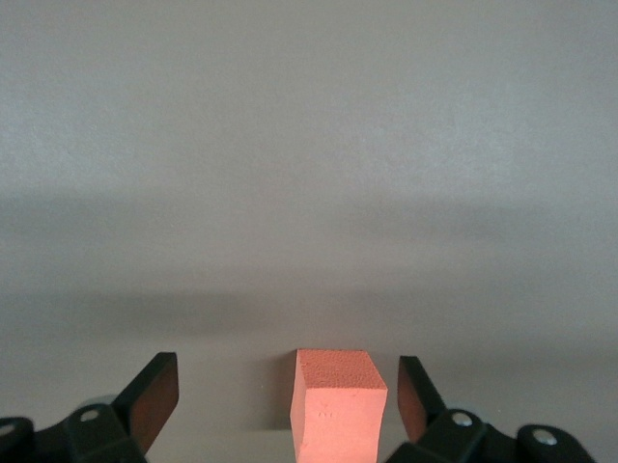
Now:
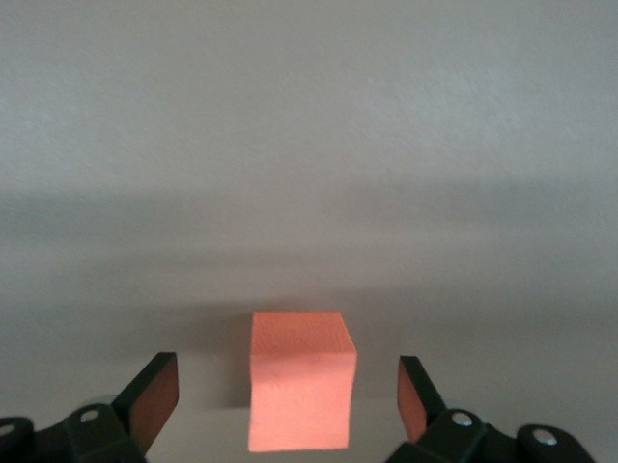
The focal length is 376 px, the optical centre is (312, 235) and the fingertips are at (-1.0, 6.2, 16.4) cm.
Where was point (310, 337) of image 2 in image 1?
[348, 374]
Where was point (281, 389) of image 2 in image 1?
[327, 417]
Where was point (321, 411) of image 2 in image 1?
[357, 435]
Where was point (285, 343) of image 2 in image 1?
[329, 379]
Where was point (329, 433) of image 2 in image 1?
[362, 453]
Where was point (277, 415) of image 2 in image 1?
[322, 438]
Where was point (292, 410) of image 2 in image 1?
[335, 434]
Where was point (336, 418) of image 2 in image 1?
[368, 441]
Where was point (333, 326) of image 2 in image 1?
[365, 364]
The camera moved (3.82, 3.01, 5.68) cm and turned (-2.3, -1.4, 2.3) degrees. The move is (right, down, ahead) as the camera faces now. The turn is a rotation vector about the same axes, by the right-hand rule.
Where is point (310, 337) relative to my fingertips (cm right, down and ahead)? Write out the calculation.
In image 1: (348, 374)
Lens distortion: small
Without the rotation = (348, 374) rotated by (2.3, 1.4, -2.3) degrees = (362, 356)
Parallax in x = 362 - 310 = 52 px
Pixels from centre = 362 - 312 = 50 px
Depth = (focal length * move right - pixels from centre * move ahead) / parallax = (376 * 3.82 - 50 * 5.68) / 52 = (1436.32 - 284) / 52 = 1152.32 / 52 = 22.2 cm
Right of the camera = (x - centre x) * depth / focal length = (310 - 312) * 22.2 / 376 = -0.1 cm
Down from the camera = (y - centre y) * depth / focal length = (337 - 235) * 22.2 / 376 = 6.0 cm
From the fingertips = (right, down, depth) - fingertips = (-0.1, 6.0, 22.2) - (-1.0, 6.2, 16.4) = (0.9, -0.2, 5.8) cm
Between the fingers? no
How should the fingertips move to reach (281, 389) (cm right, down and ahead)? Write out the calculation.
In image 1: (327, 417)
Lens distortion: small
Without the rotation = (327, 417) rotated by (2.3, 1.4, -2.3) degrees = (343, 398)
Parallax in x = 343 - 281 = 62 px
Pixels from centre = 343 - 312 = 31 px
Depth = (focal length * move right - pixels from centre * move ahead) / parallax = (376 * 3.82 - 31 * 5.68) / 62 = (1436.32 - 176.08) / 62 = 1260.24 / 62 = 20.3 cm
Right of the camera = (x - centre x) * depth / focal length = (281 - 312) * 20.3 / 376 = -1.7 cm
Down from the camera = (y - centre y) * depth / focal length = (389 - 235) * 20.3 / 376 = 8.3 cm
From the fingertips = (right, down, depth) - fingertips = (-1.7, 8.3, 20.3) - (-1.0, 6.2, 16.4) = (-0.7, 2.1, 3.9) cm
Between the fingers? no
